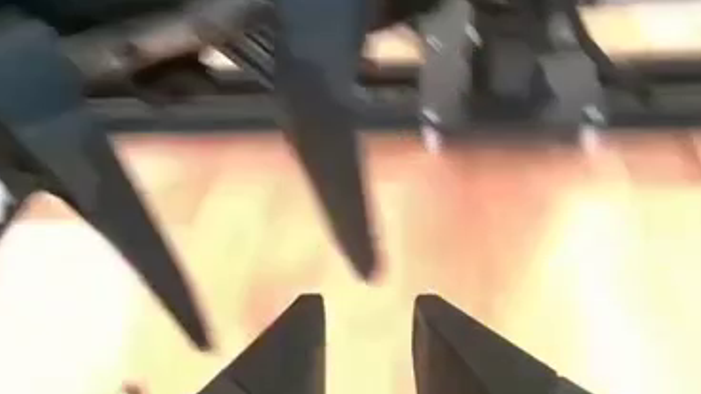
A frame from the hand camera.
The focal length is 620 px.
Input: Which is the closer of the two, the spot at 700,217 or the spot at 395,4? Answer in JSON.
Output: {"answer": "spot at 395,4"}
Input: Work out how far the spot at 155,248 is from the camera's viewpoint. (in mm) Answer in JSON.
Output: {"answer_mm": 134}
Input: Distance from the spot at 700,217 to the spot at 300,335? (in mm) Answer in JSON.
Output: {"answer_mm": 400}
